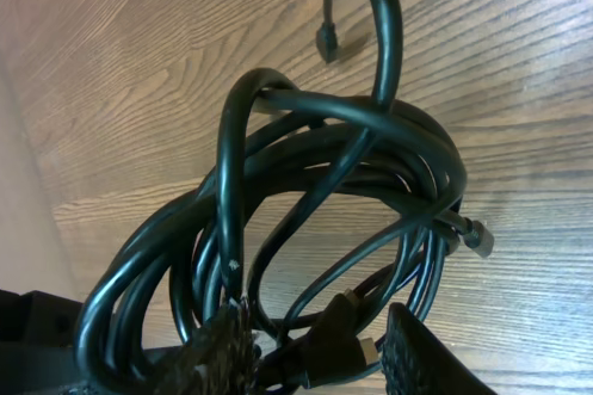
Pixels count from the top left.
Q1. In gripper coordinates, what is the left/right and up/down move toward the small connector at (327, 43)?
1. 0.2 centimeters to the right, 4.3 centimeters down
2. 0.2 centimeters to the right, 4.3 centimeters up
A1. 2

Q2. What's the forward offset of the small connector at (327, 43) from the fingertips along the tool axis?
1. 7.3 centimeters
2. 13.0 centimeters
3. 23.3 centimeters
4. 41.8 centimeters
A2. 3

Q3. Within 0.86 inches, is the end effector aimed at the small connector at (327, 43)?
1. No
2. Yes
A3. 1

